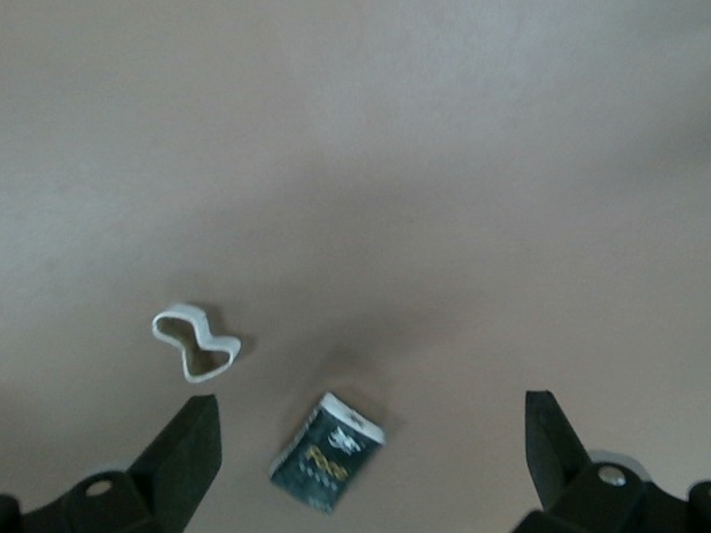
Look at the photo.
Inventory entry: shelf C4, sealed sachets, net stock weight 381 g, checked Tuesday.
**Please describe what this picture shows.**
Two black gripper fingers reach in over a plain pale surface where a small white hollow shape and a dark printed packet are lying.

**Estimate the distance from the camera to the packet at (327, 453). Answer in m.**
0.379 metres

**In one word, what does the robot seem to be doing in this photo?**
grasping

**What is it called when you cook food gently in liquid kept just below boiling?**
simmering

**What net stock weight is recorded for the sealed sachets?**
381 g

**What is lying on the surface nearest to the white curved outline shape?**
a dark green packet

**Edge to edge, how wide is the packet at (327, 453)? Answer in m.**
0.055 metres

